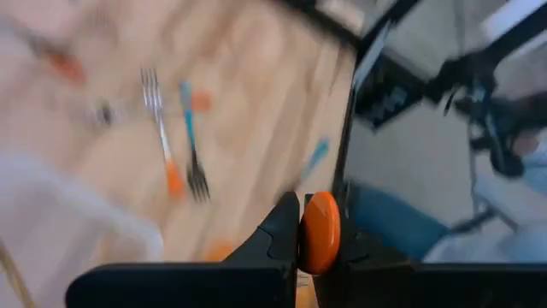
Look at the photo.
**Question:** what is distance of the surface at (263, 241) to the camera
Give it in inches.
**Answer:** 2.6 inches

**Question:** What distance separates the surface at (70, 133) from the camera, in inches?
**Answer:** 14.5 inches

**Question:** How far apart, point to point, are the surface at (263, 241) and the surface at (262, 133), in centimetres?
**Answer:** 44.0 centimetres

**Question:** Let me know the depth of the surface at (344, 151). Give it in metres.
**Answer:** 0.572 metres

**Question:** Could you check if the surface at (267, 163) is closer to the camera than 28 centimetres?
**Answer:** no

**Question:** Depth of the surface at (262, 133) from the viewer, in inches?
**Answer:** 19.8 inches

